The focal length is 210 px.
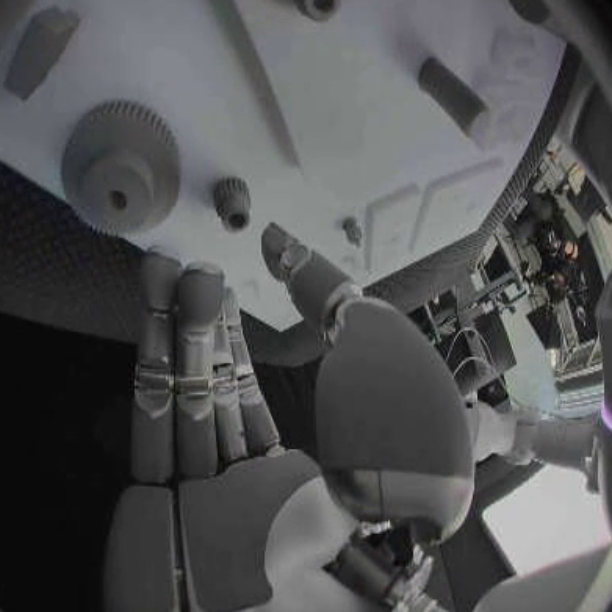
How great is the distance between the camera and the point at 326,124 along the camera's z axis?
101 mm

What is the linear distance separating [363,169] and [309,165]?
4.5 centimetres

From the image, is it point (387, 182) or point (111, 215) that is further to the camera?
point (387, 182)

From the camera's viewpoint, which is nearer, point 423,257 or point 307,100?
point 307,100

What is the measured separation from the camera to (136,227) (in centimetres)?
8.3

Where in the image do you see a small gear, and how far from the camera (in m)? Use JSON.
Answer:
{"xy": [235, 199], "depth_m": 0.106}

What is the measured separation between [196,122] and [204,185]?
33mm

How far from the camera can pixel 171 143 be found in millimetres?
73

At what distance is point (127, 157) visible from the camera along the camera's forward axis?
0.059 m

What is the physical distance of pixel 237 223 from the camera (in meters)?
0.115

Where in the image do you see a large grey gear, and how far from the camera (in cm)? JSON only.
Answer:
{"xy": [119, 160], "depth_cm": 5.7}

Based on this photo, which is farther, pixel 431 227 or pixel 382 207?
pixel 431 227

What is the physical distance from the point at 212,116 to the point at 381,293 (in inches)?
14.82

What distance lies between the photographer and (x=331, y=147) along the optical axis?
0.115 meters

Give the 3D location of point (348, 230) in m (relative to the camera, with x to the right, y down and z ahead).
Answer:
(0.038, -0.054, 0.183)

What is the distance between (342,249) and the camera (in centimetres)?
22.3

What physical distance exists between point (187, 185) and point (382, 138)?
123 mm

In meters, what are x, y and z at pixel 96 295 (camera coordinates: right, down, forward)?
(-0.179, -0.013, 0.125)

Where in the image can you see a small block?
(41, 49)

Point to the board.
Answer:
(229, 36)

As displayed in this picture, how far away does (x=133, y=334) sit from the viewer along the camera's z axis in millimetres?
197
